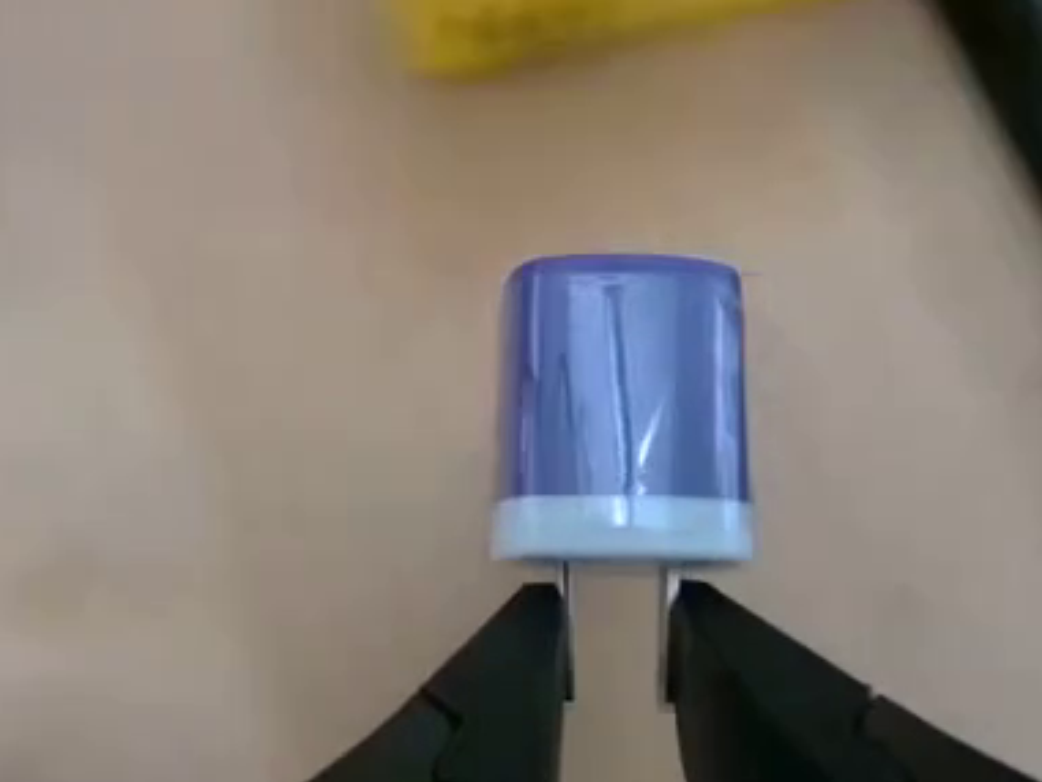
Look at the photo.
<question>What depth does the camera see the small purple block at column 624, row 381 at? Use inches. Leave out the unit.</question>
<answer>3.9</answer>
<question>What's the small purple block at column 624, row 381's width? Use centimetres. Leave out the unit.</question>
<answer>2.9</answer>
